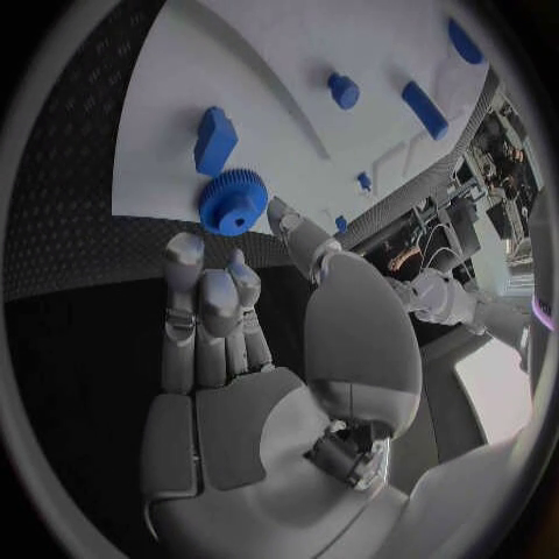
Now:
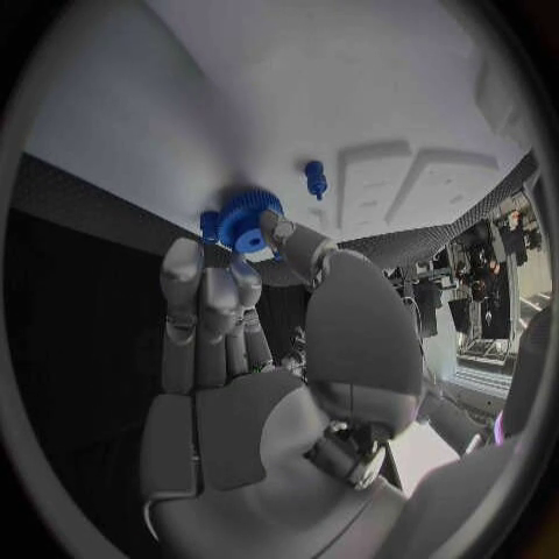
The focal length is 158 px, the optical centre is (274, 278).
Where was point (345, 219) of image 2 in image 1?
[378, 190]
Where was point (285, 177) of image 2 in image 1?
[347, 185]
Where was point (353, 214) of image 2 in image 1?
[383, 185]
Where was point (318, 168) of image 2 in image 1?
[364, 175]
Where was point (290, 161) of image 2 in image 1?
[350, 177]
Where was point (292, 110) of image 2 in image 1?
[353, 159]
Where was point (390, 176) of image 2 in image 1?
[398, 159]
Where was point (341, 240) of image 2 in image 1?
[377, 201]
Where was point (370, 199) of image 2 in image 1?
[391, 174]
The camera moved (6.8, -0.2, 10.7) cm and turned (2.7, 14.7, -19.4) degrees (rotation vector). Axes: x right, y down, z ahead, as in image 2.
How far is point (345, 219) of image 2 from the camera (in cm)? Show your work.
In image 1: (378, 190)
Lens distortion: too large to triangulate
Depth ~ 16.2 cm
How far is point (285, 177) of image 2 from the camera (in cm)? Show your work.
In image 1: (347, 185)
Lens distortion: too large to triangulate
Depth ~ 11.0 cm
